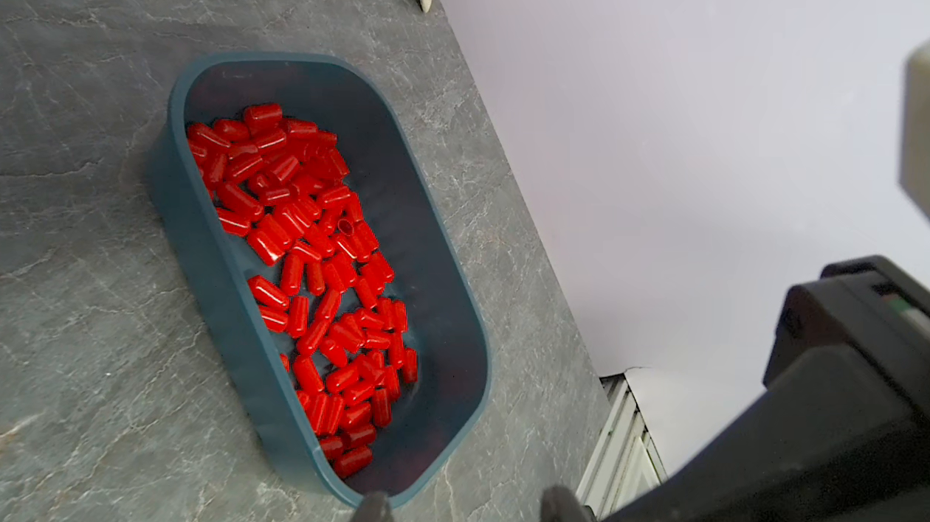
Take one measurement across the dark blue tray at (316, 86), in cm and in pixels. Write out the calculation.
Actual size ≈ 16.4 cm
Edges: (207, 322), (440, 220)
Size in pixels = √((440 - 207)² + (322 - 220)²) = 254 px
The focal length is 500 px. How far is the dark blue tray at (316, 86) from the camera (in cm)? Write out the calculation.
Depth = focal length × actual size / size in pixels = 500 × 16.4 / 254 = 32.3 cm
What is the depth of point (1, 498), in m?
0.197
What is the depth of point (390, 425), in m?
0.341
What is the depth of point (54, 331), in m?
0.225
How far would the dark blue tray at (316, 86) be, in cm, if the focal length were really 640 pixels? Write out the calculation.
Depth = focal length × actual size / size in pixels = 640 × 16.4 / 254 = 41.3 cm
